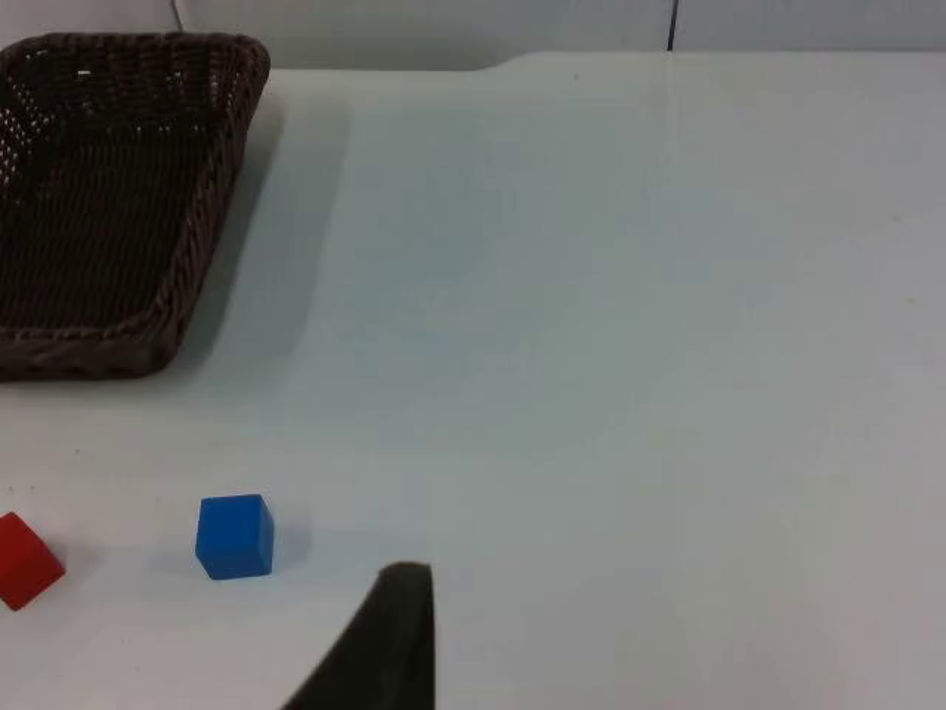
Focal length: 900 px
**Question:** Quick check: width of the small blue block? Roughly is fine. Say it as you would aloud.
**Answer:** Four centimetres.

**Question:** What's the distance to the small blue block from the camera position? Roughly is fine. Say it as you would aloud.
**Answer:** Forty-two centimetres.

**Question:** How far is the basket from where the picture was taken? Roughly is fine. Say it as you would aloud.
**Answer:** Forty-eight centimetres.

